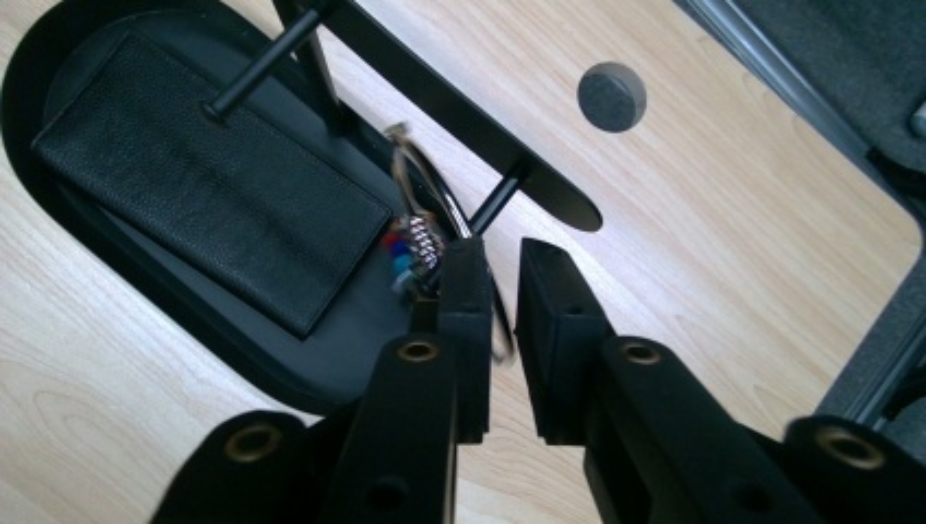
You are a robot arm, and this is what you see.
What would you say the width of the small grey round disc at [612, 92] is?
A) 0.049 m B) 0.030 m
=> A
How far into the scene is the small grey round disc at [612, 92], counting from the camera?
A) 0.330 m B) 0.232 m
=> A
